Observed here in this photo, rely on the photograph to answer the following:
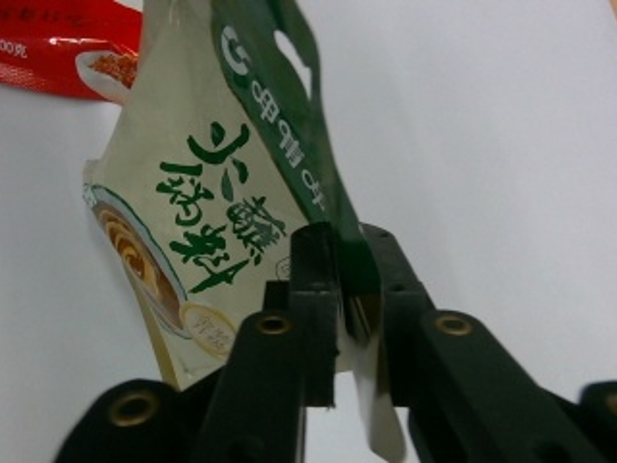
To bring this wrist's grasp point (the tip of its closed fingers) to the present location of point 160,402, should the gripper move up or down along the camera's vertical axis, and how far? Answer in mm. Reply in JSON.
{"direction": "down", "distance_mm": 17}

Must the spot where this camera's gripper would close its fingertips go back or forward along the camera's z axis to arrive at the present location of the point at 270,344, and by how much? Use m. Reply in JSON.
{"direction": "back", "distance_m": 0.050}

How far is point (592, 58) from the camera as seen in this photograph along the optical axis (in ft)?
1.032

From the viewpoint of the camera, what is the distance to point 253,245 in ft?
0.357

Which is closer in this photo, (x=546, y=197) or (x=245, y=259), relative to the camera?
(x=245, y=259)

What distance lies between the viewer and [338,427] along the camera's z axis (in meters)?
0.212

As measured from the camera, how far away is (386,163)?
254mm

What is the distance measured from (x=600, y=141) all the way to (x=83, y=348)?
34.9 centimetres

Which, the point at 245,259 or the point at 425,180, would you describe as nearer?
the point at 245,259

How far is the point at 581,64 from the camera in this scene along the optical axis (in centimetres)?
31.0

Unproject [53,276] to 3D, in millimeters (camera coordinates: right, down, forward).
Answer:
(-123, 22, 199)

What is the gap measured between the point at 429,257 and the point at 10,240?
0.718 ft

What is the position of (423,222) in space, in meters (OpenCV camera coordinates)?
(0.068, -0.005, 0.250)

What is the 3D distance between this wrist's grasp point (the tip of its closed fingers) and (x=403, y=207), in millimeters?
147

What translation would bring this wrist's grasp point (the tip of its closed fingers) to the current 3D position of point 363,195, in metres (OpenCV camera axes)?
(0.025, -0.027, 0.133)

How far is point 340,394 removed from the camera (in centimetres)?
21.6

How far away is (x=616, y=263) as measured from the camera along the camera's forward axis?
27.4 cm

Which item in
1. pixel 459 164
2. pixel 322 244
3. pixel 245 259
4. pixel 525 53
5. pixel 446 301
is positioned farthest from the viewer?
pixel 525 53

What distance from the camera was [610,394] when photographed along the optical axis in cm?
5.5

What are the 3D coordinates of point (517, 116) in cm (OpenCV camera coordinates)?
(14.3, -7.8, 28.6)

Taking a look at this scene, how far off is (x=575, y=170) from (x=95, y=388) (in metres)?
0.317

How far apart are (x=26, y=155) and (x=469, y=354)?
0.755 ft

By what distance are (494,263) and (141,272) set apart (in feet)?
0.662

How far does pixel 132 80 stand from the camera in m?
0.211

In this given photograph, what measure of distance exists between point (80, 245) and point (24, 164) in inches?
2.00

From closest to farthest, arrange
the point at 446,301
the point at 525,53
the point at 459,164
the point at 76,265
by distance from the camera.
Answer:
the point at 76,265 → the point at 446,301 → the point at 459,164 → the point at 525,53

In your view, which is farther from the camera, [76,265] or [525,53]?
[525,53]
